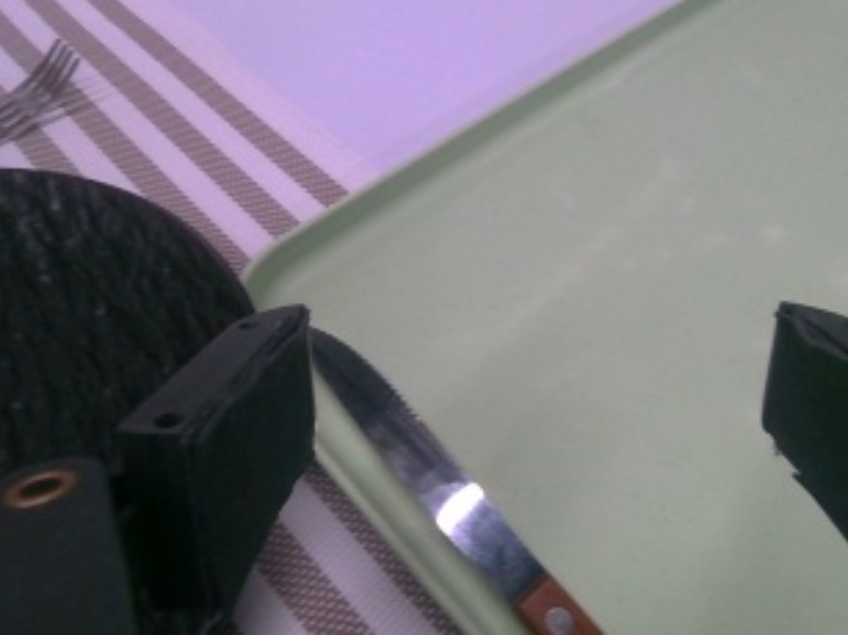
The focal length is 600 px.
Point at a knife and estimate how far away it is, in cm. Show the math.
Position in the image: (470, 523)
Edges: (425, 506), (462, 474)
Size in the image = sqrt((462 - 425)**2 + (506 - 474)**2) = 49 px
Real size ~ 1.3 cm
Depth = focal length * real size / size in the image = 600 * 1.3 / 49 = 15.9 cm
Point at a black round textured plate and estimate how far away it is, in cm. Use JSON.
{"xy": [64, 294], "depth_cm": 18.2}
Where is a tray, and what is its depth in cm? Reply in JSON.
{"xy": [794, 150], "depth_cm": 25.4}
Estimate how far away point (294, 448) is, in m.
0.088
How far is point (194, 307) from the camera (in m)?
0.175
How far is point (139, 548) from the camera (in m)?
0.065
